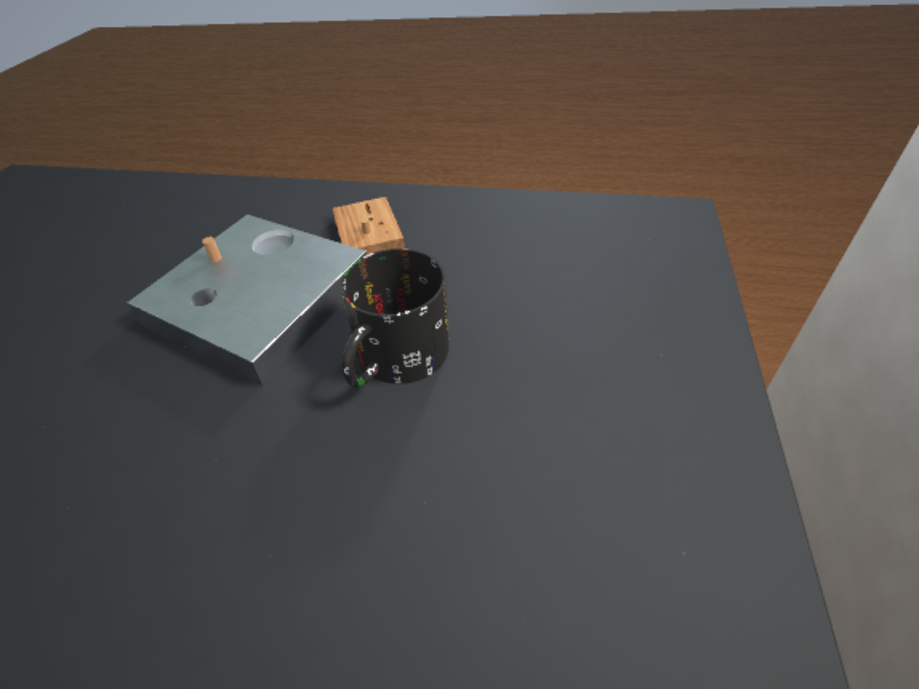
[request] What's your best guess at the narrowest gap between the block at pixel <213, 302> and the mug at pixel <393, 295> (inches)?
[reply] 2
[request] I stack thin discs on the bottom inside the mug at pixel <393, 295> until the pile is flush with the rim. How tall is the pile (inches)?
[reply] 3
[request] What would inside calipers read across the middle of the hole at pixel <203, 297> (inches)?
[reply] 1
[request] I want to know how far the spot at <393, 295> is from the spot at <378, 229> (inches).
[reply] 5
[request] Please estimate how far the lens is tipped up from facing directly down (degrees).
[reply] 43
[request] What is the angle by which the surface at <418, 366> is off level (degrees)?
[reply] 89
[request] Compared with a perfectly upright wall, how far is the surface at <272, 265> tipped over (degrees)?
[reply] 90
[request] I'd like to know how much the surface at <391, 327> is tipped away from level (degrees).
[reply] 90
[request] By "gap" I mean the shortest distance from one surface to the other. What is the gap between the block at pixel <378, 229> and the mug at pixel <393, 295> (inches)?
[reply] 4
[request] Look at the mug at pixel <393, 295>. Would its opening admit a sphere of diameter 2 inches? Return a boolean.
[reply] True
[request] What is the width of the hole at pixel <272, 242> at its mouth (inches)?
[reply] 2
